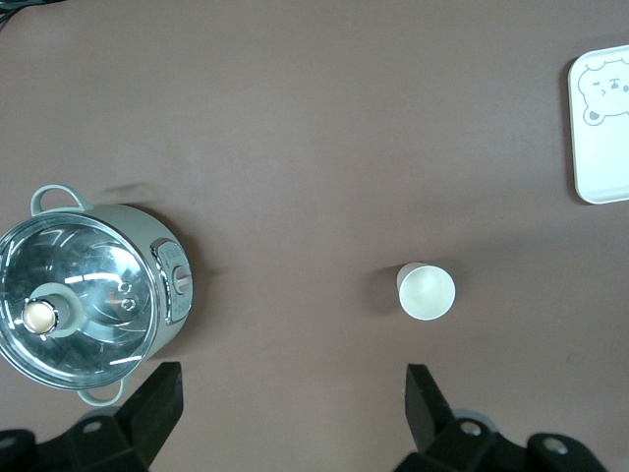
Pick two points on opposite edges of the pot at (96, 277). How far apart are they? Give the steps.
Physical size ≈ 26.6 cm
Edges: (47, 384), (124, 206)
Size in pixels = sqrt((124 - 47)^2 + (384 - 206)^2) = 194 px
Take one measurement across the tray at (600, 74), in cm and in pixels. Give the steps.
Physical size ≈ 22.3 cm
Edges: (598, 50), (598, 204)
Size in pixels = 204 - 50 = 154 px
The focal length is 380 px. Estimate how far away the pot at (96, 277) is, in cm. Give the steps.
Distance from the camera = focal length * physical size / size in pixels = 380 * 26.6 / 194 = 52.1 cm
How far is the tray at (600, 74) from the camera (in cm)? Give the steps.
Distance from the camera = focal length * physical size / size in pixels = 380 * 22.3 / 154 = 55.0 cm
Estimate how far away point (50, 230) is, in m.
0.502
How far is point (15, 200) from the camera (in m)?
0.618
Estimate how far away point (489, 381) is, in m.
0.622
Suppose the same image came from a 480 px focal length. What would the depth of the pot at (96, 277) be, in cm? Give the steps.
Distance from the camera = focal length * physical size / size in pixels = 480 * 26.6 / 194 = 65.8 cm
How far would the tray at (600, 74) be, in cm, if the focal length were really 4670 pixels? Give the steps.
Distance from the camera = focal length * physical size / size in pixels = 4670 * 22.3 / 154 = 676.2 cm
